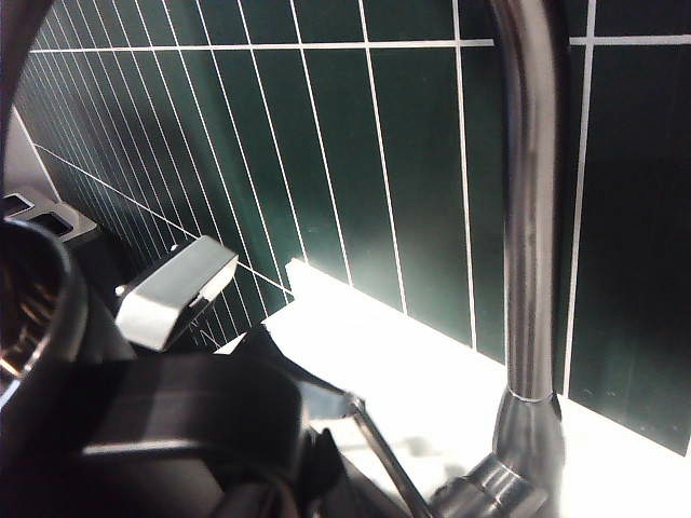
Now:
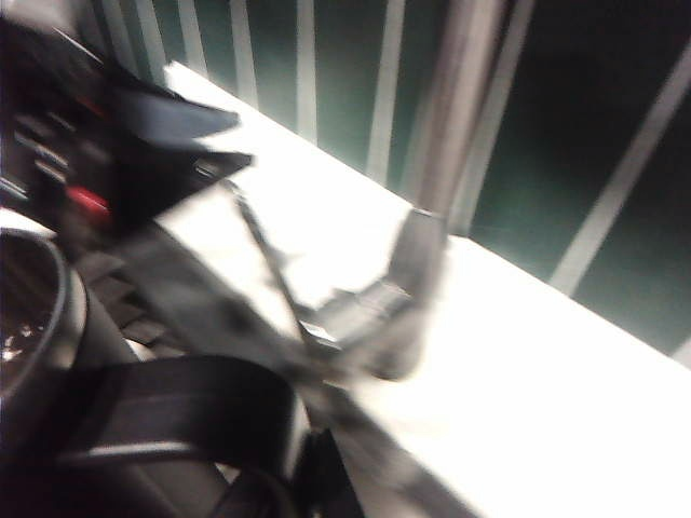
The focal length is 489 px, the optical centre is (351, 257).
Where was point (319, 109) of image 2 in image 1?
[415, 289]
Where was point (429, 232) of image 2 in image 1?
[531, 416]
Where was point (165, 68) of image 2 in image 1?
[287, 265]
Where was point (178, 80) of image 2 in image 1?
[297, 274]
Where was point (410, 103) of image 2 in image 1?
[497, 282]
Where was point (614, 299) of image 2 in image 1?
out of view
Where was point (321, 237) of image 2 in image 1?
[431, 407]
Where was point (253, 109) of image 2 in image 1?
[357, 291]
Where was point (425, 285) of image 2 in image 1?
[539, 468]
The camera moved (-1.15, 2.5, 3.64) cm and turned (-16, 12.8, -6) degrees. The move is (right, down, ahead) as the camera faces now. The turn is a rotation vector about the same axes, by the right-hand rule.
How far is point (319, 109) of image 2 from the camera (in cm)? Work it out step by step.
Match in image 1: (415, 289)
Lens distortion: small
With the camera's turn undone = (415, 289) rotated by (16, -12.8, 6) degrees = (308, 151)
Disparity in y = 151 − 109 = 42 px
Pixels from centre = 151 − 257 = -106 px
Depth = (focal length × move down − pixels from centre × move ahead) / disparity = (489 × 2.5 − (-106) × 3.64) / 42 = (1222.5 − (-385.84)) / 42 = 1608.34 / 42 = 38.3 cm
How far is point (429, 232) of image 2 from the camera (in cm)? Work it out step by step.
Match in image 1: (531, 416)
Lens distortion: small
With the camera's turn undone = (531, 416) rotated by (16, -12.8, 6) degrees = (400, 280)
Disparity in y = 280 − 232 = 48 px
Pixels from centre = 280 − 257 = 23 px
Depth = (focal length × move down − pixels from centre × move ahead) / disparity = (489 × 2.5 − 23 × 3.64) / 48 = (1222.5 − 83.72) / 48 = 1138.78 / 48 = 23.7 cm
